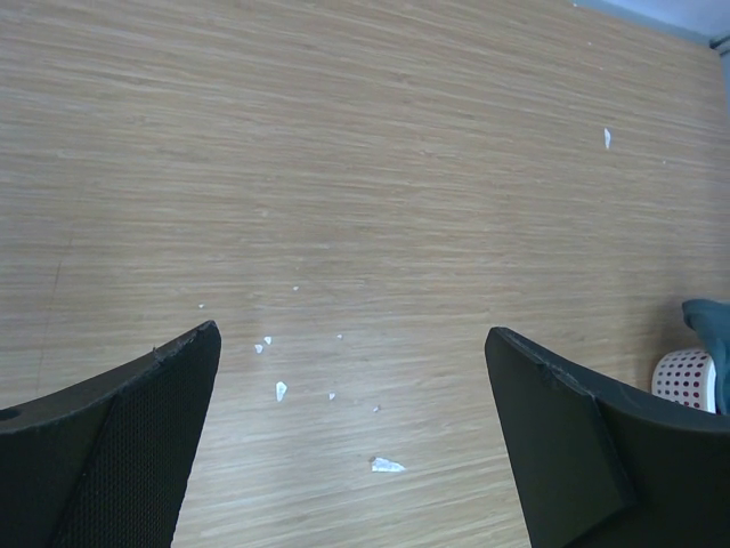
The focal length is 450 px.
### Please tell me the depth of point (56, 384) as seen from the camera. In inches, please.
12.7in

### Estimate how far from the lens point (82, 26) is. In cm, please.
35.7cm

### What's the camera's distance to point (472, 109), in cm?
51.1cm

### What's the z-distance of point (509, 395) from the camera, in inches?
5.0in

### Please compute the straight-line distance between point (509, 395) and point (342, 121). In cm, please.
37.1cm

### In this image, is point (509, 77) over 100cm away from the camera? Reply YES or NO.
NO

